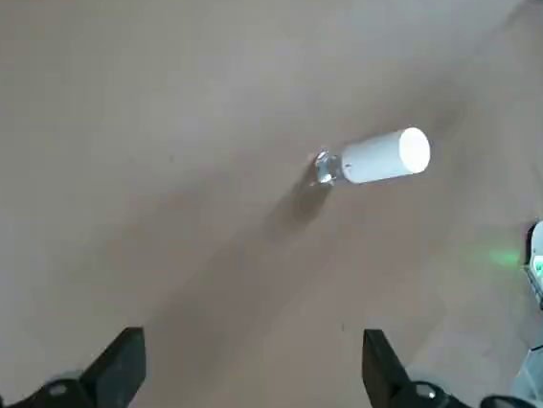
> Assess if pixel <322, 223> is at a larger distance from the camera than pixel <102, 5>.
yes
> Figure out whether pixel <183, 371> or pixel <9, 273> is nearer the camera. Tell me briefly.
Pixel <9, 273>.
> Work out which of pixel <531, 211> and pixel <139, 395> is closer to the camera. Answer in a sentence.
That would be pixel <139, 395>.
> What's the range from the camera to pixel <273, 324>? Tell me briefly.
Depth: 567 mm.
